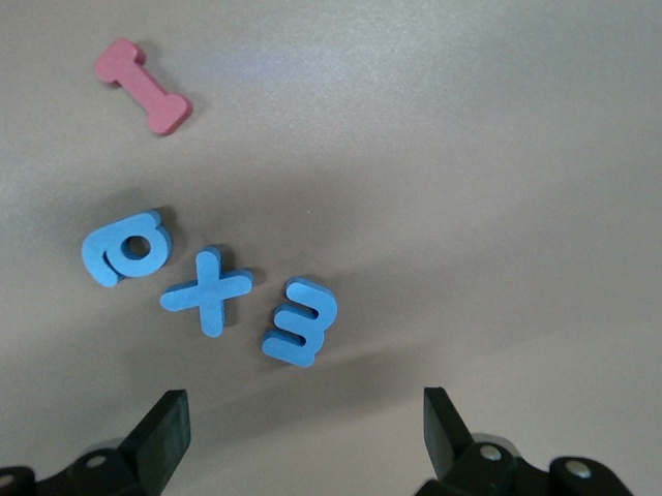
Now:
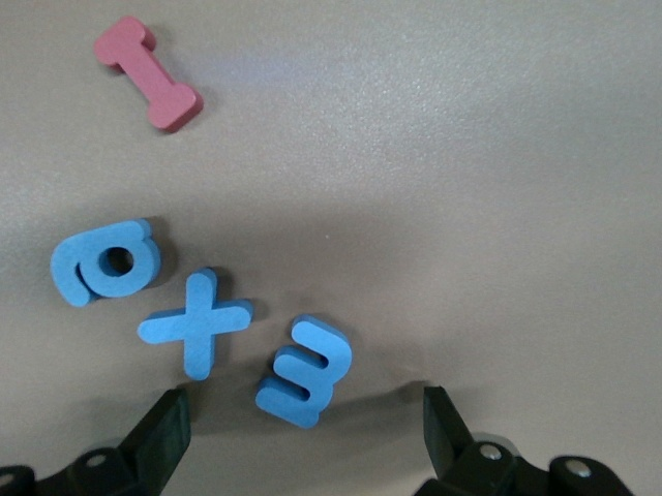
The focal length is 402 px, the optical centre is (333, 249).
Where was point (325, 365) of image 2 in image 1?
[316, 316]
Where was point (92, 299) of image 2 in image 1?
[120, 279]
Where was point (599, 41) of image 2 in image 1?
[529, 25]
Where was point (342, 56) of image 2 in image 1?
[308, 55]
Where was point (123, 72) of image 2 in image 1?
[121, 86]
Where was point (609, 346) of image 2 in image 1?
[549, 282]
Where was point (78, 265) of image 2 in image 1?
[104, 253]
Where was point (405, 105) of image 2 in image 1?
[366, 94]
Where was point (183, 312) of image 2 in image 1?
[196, 284]
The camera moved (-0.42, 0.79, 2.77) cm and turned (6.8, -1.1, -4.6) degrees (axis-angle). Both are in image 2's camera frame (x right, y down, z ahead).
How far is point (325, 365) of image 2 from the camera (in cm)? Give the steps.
Match in image 1: (316, 316)
Lens distortion: small
With the camera's turn undone = (316, 316) rotated by (-6.8, 1.1, 4.6) degrees = (316, 365)
Parallax in x = 316 - 325 = -9 px, too small to triangulate
Depth ~ 14.1 cm
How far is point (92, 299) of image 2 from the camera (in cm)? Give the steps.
Match in image 1: (120, 279)
Lens distortion: small
With the camera's turn undone = (120, 279) rotated by (-6.8, 1.1, 4.6) degrees = (123, 310)
Parallax in x = 123 - 92 = 31 px
Pixels from centre = 123 - 333 = -210 px
Depth = (focal length * move right - pixels from centre * move ahead) / parallax = (402 * (-0.42) - (-210) * 2.77) / 31 = (-168.84 - (-581.7)) / 31 = 412.86 / 31 = 13.3 cm
